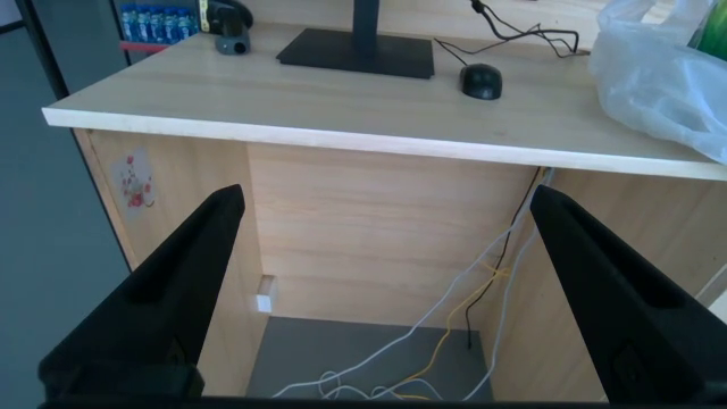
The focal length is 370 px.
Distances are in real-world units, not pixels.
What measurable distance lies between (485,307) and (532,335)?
0.254 m

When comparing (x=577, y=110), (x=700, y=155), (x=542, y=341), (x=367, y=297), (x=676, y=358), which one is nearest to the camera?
(x=676, y=358)

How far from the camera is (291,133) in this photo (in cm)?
37.4

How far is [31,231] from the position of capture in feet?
4.856

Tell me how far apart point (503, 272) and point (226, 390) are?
2.609 ft

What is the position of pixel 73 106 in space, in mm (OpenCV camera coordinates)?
(-303, -112, 386)

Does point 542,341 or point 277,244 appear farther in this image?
point 277,244

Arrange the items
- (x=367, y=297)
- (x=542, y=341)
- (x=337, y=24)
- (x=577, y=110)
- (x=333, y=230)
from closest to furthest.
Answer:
1. (x=577, y=110)
2. (x=337, y=24)
3. (x=542, y=341)
4. (x=333, y=230)
5. (x=367, y=297)

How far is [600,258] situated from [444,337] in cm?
118.7

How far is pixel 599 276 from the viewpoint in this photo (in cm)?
9.4

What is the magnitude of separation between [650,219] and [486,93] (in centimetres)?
35.9

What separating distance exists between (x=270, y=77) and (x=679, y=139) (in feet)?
1.491

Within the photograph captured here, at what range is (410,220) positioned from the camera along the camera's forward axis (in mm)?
980

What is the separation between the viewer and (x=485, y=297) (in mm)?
1122

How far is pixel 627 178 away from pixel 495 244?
1.330 ft

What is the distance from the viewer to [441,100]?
448mm

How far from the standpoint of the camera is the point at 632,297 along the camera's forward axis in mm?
83

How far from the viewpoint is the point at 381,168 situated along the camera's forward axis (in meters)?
0.887

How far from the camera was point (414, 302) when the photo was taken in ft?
3.827

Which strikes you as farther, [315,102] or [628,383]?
[315,102]

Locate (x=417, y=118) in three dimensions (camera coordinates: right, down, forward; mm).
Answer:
(62, -102, 403)

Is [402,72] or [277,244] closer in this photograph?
[402,72]

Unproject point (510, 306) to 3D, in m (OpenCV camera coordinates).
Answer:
(0.411, 0.259, 1.009)
